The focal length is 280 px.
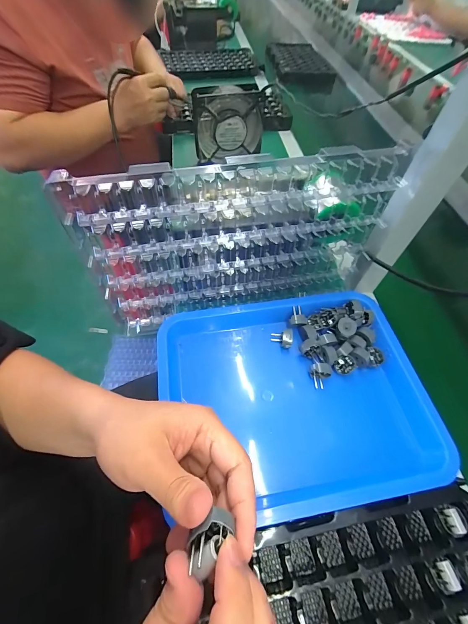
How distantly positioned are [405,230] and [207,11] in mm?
1272

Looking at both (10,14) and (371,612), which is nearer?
(371,612)

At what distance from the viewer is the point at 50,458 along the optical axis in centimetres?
32.3

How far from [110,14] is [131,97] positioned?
0.30m

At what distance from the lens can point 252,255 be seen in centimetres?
36.6

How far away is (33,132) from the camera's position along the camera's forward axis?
54.9 centimetres

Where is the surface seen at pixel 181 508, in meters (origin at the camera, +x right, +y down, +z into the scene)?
(-0.030, 0.113, 0.160)

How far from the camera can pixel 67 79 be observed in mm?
554

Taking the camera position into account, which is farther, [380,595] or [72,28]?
[72,28]

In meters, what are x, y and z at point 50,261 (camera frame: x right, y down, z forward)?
(-1.049, -0.286, 1.599)

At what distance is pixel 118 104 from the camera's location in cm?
56.8

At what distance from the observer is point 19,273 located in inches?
62.36

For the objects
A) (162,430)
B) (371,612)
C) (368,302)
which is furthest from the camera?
(368,302)

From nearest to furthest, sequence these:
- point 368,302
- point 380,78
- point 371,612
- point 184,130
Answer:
point 371,612, point 368,302, point 184,130, point 380,78

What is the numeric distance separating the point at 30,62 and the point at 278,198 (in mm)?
562

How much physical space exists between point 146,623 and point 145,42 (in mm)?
1210

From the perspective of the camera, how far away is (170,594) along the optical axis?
0.14 metres

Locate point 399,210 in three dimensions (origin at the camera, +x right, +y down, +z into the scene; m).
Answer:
(0.206, -0.126, 0.347)

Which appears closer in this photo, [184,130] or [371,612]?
[371,612]

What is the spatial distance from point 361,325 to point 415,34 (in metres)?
2.05

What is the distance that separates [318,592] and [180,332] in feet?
1.07

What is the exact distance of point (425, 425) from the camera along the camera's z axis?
33.4 cm

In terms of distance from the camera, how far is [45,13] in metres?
0.53
